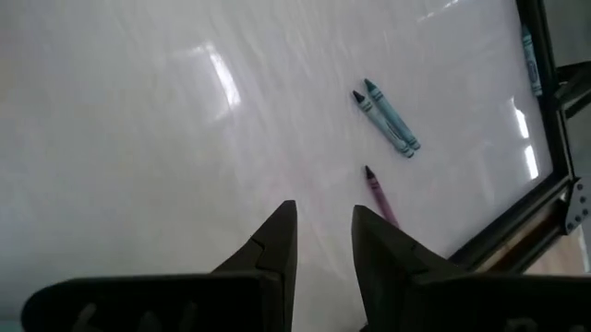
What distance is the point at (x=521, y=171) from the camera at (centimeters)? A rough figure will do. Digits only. 40
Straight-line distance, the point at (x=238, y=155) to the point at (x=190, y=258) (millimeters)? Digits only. 87
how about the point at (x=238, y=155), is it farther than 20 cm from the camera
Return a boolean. true
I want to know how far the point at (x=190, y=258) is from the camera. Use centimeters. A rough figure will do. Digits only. 22
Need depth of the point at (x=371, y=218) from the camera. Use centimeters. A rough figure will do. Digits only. 9
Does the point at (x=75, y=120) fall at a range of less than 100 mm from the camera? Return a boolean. false
